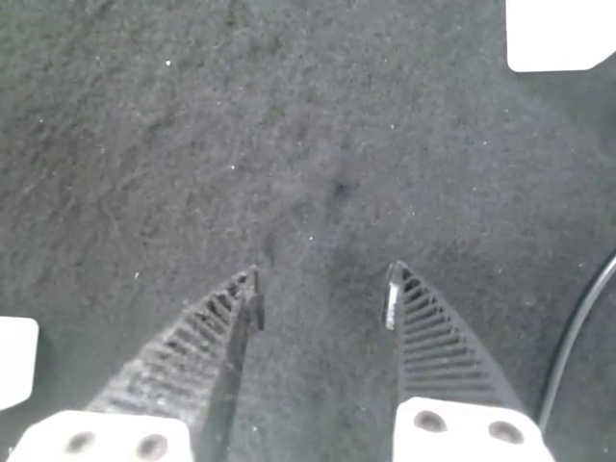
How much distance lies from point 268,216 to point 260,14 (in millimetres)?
73

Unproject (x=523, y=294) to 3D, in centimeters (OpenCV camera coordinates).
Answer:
(7.2, 2.3, 14.3)

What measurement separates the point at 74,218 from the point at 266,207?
71 mm

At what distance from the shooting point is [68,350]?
15.8cm

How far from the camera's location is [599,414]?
13.7 cm

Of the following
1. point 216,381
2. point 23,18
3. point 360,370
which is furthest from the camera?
point 23,18

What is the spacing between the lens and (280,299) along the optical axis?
151 millimetres

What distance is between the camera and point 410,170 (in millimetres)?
149

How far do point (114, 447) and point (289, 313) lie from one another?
0.274ft

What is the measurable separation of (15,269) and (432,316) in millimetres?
148

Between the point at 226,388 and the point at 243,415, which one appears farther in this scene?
the point at 243,415

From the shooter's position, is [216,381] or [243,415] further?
[243,415]

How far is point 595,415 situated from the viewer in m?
0.137

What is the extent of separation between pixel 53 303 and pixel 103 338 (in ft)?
0.075

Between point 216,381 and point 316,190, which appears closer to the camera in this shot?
point 216,381

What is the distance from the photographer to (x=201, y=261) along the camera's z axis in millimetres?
155

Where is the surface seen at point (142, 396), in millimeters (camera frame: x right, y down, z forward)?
(-30, 32, 82)

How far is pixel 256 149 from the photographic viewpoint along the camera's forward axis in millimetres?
156

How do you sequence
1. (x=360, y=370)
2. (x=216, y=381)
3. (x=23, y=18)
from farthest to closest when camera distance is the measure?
(x=23, y=18) > (x=360, y=370) > (x=216, y=381)

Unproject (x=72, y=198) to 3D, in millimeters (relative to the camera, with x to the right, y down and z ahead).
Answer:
(-85, -9, 161)

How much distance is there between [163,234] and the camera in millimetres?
157

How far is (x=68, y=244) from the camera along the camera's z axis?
0.526 ft

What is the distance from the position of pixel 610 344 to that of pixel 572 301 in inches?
0.68
